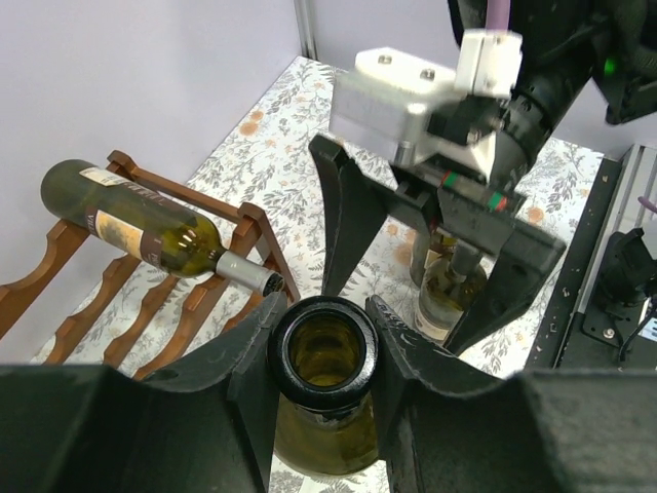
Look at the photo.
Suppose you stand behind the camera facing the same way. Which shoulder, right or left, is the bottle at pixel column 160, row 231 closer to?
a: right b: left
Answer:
b
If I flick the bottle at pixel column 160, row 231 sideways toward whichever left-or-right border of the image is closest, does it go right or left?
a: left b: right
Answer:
a
